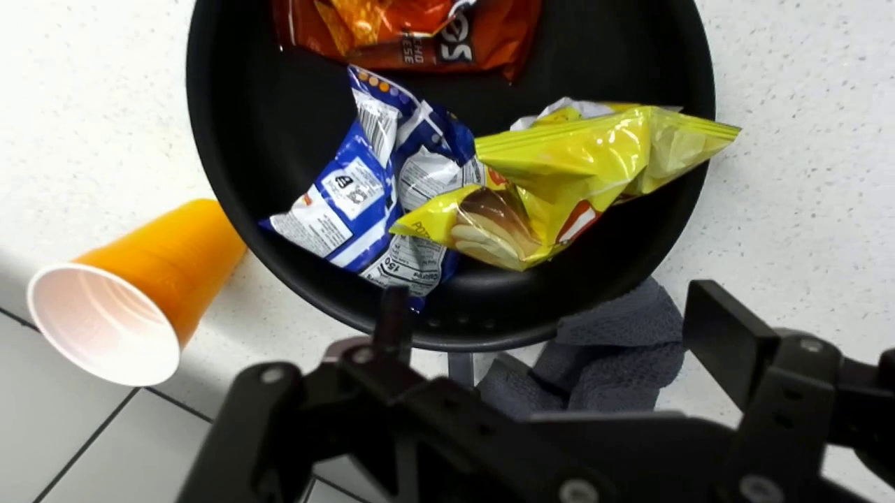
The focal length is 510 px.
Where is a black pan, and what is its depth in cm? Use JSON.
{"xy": [619, 51], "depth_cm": 28.1}
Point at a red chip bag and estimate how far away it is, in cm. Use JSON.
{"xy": [483, 42], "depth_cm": 26.7}
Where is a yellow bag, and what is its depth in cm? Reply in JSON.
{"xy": [563, 165], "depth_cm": 22.0}
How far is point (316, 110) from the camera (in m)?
0.330
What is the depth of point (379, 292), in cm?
36.2
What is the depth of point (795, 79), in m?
0.284
